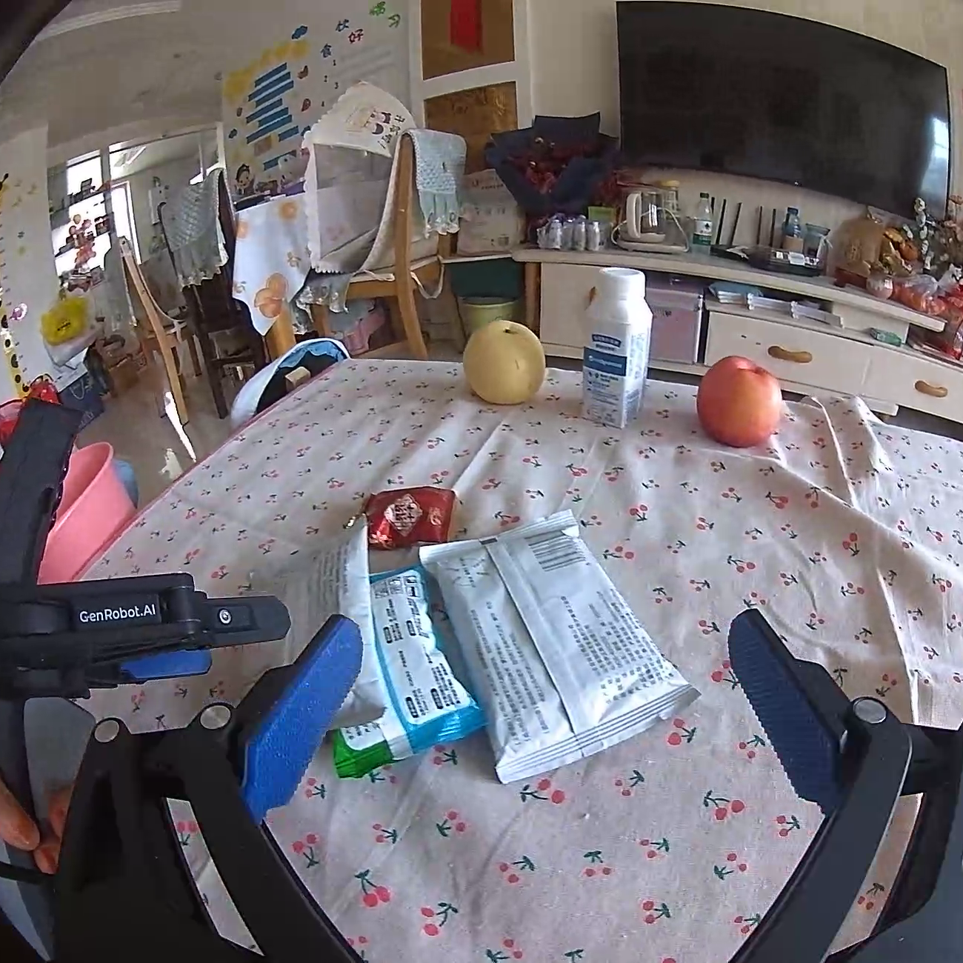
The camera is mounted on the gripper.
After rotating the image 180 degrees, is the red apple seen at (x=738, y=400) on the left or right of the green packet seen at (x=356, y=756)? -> left
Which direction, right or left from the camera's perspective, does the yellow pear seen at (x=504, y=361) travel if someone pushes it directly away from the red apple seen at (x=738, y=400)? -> left
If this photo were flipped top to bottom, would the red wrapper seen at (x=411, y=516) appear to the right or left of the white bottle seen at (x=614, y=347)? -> left
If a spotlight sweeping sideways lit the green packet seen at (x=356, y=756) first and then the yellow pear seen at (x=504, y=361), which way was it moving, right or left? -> right
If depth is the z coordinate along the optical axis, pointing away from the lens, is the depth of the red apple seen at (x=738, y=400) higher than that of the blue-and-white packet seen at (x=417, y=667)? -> yes
